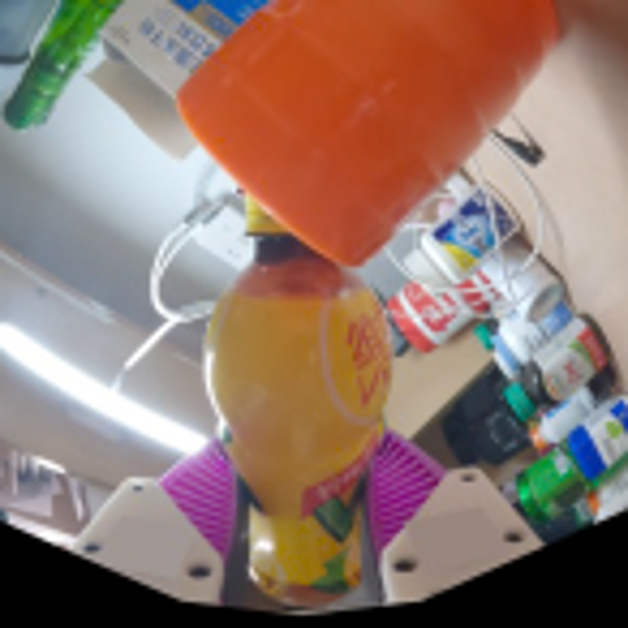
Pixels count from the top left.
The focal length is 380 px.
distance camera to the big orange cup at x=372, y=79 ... 66 mm
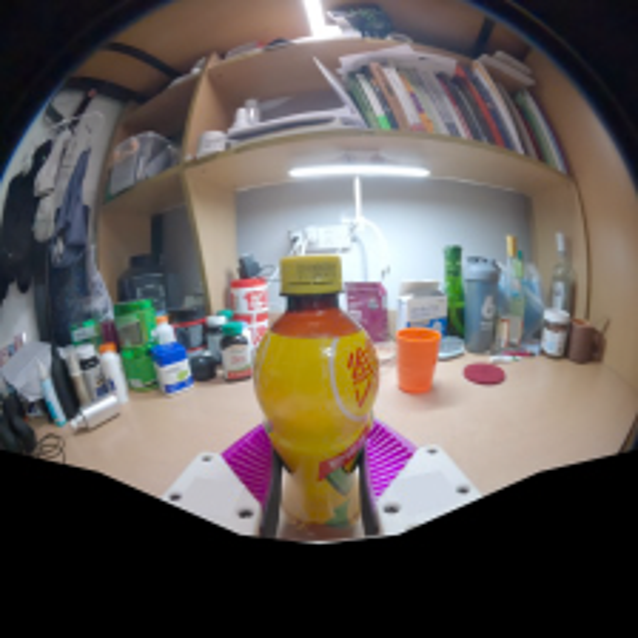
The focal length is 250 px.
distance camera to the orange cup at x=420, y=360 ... 356 mm
